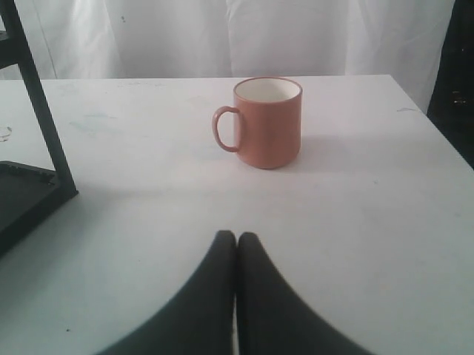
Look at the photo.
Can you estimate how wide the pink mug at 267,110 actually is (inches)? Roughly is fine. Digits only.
4
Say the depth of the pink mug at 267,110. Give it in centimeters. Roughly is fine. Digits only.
41
